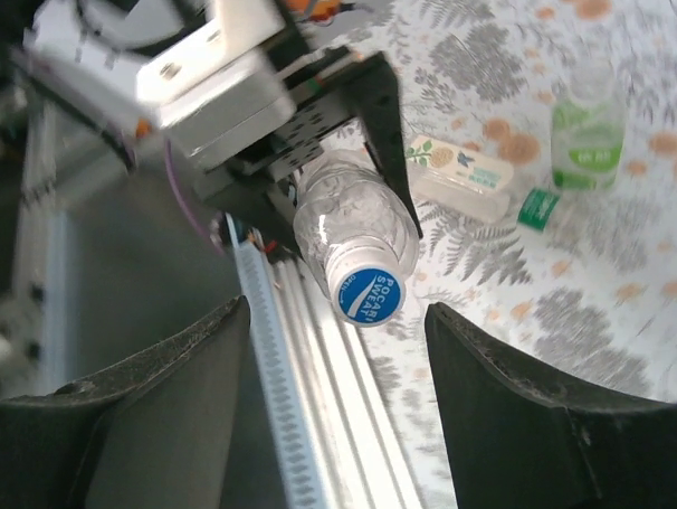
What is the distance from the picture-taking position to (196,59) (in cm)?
14.5

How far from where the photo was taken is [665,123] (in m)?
0.45

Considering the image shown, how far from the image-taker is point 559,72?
20.83 inches

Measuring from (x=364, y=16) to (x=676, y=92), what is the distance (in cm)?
46.4

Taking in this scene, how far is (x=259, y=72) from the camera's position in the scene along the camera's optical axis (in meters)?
0.14

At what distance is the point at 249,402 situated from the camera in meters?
0.53

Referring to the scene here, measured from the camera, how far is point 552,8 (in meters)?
0.57

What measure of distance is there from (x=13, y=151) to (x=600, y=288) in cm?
124.2

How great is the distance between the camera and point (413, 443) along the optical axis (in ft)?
1.42

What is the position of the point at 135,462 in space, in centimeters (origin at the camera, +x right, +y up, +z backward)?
(-3.2, -3.3, -6.9)

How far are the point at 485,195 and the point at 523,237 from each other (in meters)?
0.07

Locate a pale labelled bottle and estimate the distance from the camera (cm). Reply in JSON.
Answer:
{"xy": [463, 177], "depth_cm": 45.5}

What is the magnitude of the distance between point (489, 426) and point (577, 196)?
44.7 cm

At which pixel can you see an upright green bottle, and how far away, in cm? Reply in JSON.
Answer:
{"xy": [588, 126], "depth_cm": 36.2}

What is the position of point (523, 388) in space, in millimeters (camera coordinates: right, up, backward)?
(32, -23, -76)

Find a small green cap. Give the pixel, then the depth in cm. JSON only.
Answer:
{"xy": [537, 207], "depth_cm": 42.9}

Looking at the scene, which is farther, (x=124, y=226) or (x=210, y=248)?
(x=124, y=226)

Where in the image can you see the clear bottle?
[351,216]

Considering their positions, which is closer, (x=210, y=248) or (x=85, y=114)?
(x=210, y=248)

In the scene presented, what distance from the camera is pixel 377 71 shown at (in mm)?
192
